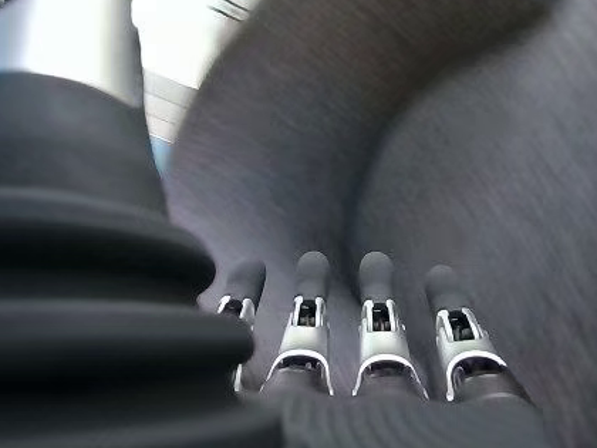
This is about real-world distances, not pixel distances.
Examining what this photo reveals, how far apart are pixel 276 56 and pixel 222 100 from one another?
135 mm

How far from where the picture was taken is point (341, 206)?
0.833 m

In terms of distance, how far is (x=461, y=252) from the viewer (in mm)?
529

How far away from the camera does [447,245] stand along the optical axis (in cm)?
55.8

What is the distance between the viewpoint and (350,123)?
2.746 feet

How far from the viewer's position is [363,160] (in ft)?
2.788

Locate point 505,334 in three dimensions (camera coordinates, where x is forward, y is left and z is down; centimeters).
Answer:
(44.4, -22.0, 11.8)

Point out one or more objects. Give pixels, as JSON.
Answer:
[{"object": "chair seat", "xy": [516, 189]}]

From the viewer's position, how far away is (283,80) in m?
0.811

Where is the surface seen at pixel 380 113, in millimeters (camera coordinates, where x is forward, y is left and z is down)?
(829, -162, -221)

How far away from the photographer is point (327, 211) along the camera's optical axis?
81.6 centimetres

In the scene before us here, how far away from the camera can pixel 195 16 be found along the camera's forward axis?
203.9 centimetres
